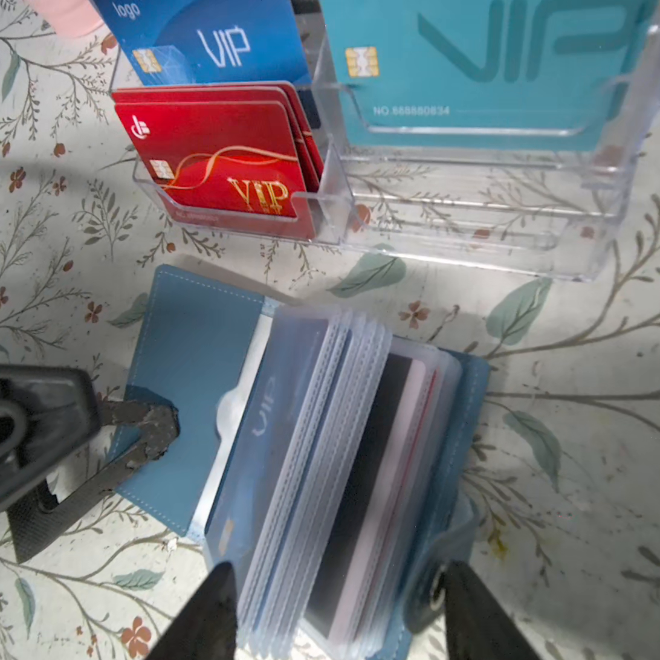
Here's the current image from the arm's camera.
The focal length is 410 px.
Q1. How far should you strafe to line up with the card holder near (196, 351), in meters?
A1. For the card holder near (196, 351): 0.063 meters to the left.

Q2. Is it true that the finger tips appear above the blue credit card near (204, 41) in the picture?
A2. No.

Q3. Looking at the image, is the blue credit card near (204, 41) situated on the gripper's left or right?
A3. That's left.

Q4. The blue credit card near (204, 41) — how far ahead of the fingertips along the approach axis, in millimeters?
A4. The blue credit card near (204, 41) is 126 millimeters ahead.

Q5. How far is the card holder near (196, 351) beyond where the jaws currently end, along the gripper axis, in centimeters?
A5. Approx. 10.3 centimeters.

